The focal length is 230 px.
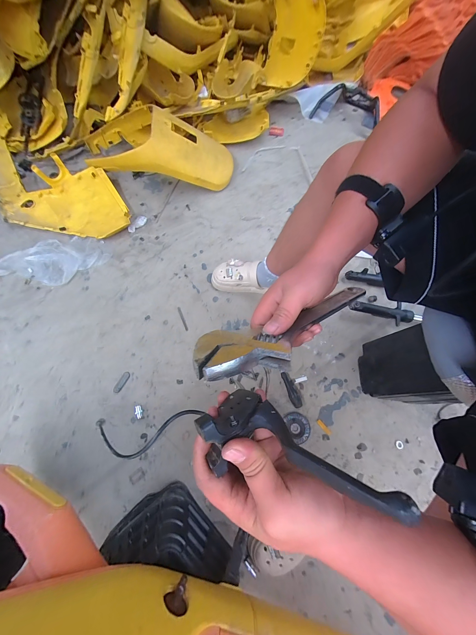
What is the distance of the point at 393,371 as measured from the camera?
1.918 feet

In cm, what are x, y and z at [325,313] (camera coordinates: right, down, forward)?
(12.6, -0.5, 32.8)

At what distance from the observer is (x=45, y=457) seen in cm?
67.4

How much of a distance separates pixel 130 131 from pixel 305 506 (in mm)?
1321

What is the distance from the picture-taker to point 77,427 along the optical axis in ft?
2.31

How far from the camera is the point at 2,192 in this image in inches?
37.13

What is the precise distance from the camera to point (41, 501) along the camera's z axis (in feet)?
1.36

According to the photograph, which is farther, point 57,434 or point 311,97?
point 311,97

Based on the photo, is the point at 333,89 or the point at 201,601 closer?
the point at 201,601

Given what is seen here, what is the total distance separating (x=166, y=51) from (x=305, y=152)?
0.74 metres

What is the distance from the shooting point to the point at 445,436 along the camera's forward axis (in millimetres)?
353

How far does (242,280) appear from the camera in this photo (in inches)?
31.25

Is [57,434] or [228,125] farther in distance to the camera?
[228,125]

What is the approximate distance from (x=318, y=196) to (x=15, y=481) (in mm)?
767

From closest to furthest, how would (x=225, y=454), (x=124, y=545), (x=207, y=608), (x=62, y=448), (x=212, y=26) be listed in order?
1. (x=225, y=454)
2. (x=207, y=608)
3. (x=124, y=545)
4. (x=62, y=448)
5. (x=212, y=26)

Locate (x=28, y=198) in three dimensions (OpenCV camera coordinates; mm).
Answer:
(-867, -491, 949)

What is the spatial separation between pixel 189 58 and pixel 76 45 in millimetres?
462

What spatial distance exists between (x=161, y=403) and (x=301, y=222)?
2.104 feet

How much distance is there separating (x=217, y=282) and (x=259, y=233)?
0.953 ft

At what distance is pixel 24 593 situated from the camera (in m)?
0.29

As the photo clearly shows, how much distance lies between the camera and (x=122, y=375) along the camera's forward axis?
0.75 meters

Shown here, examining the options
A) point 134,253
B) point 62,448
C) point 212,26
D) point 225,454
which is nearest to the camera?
point 225,454

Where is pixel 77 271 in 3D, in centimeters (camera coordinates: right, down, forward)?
(-60.0, -17.2, 86.0)
